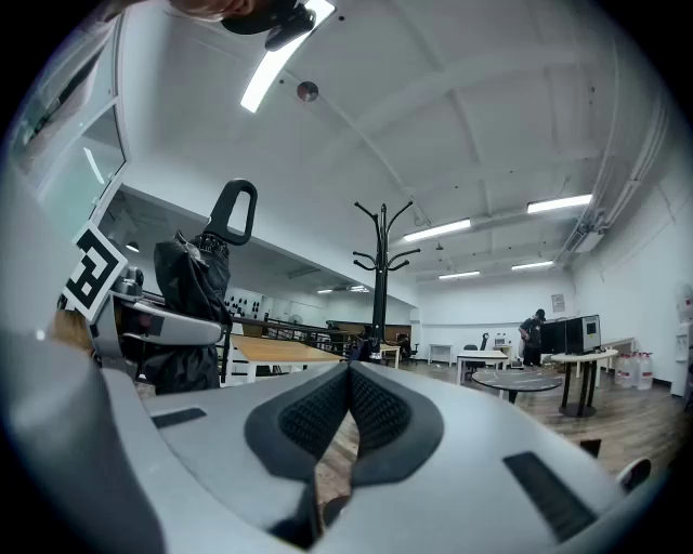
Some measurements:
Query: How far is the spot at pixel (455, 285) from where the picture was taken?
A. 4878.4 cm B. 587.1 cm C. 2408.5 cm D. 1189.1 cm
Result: B. 587.1 cm
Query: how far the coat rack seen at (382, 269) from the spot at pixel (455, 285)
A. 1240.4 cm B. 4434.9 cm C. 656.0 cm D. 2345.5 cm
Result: C. 656.0 cm
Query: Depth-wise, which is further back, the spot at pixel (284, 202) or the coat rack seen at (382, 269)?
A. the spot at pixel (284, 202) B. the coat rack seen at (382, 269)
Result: A. the spot at pixel (284, 202)
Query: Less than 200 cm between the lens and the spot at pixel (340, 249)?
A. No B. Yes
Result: A. No
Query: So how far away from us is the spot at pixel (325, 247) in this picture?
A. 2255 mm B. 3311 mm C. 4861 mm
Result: B. 3311 mm
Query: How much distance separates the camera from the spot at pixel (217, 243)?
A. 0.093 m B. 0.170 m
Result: B. 0.170 m
